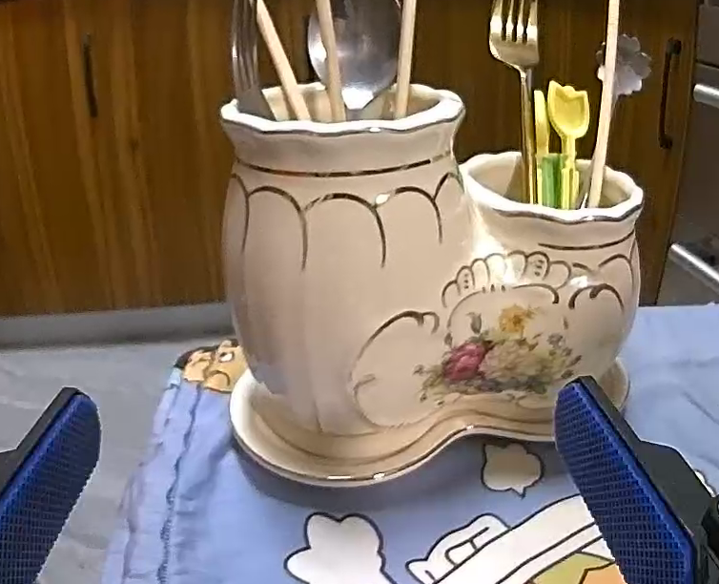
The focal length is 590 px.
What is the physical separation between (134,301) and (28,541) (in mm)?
1159

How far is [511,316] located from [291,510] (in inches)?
4.55

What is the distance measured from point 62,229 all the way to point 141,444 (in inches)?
17.68

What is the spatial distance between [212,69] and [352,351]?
3.004 feet

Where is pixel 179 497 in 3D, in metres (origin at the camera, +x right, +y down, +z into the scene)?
(-0.072, 0.085, 0.222)

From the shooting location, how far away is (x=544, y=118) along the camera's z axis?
0.25 meters

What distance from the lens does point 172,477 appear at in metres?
0.23

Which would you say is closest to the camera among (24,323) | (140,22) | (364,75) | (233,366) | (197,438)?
(364,75)

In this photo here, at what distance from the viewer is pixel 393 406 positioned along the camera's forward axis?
0.699ft

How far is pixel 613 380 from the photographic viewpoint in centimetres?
26.2

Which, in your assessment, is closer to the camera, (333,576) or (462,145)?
(333,576)

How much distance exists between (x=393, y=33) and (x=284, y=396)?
145 mm

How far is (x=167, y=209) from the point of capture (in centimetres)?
107.7

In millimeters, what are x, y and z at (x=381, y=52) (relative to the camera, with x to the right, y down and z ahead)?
(9, -92, 215)

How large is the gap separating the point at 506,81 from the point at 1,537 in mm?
1172

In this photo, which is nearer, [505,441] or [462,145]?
[505,441]

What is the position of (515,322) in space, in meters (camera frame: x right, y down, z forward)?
(0.057, 0.012, 0.212)

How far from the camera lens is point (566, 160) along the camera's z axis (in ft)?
0.82

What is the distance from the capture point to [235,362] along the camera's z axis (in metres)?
0.30

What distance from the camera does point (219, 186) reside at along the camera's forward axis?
3.536ft

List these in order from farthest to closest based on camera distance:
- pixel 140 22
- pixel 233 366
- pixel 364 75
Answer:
pixel 140 22 → pixel 233 366 → pixel 364 75

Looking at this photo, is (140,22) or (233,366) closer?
(233,366)

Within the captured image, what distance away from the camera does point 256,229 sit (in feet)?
0.61
